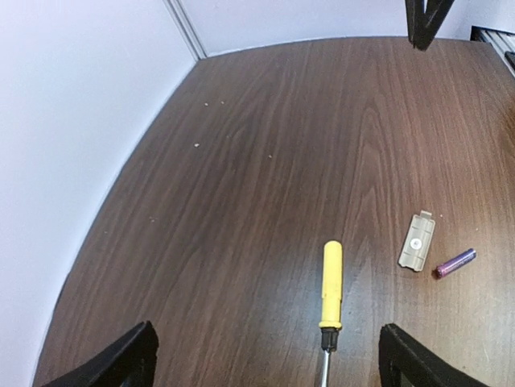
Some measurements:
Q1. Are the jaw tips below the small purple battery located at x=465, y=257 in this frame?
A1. yes

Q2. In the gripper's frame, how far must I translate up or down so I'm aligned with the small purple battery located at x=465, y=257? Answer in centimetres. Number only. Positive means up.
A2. -4.3

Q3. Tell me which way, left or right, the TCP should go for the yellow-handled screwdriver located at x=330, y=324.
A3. right

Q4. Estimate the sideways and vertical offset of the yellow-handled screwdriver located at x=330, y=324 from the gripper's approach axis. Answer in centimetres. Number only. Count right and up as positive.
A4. 5.2, -9.1

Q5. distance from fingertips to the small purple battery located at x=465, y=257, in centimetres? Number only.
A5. 21.4

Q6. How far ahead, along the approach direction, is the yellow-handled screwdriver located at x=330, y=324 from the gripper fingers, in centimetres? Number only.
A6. 8.3

